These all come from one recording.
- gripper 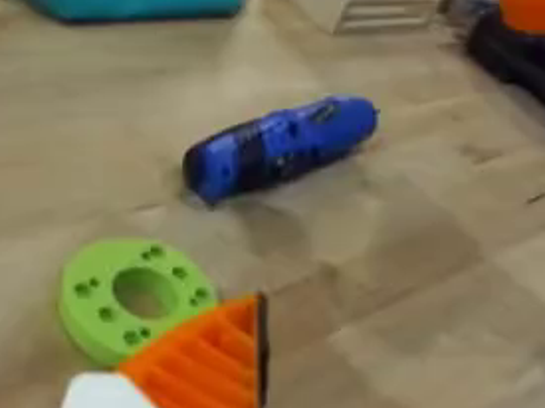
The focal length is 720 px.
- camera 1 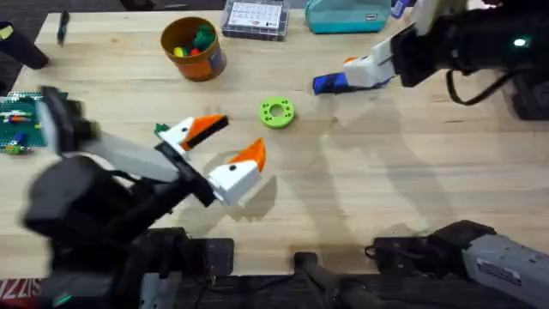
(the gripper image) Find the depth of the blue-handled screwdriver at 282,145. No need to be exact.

about 21 inches

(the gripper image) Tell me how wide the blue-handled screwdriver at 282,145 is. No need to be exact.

about 2 inches

